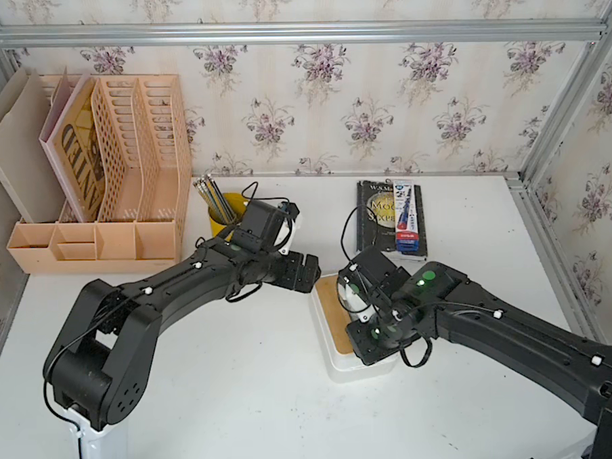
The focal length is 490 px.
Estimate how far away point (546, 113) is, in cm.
114.1
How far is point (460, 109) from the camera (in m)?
1.146
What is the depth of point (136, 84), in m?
1.032
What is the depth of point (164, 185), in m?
1.213
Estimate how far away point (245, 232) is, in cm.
75.2
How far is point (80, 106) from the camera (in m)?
0.976
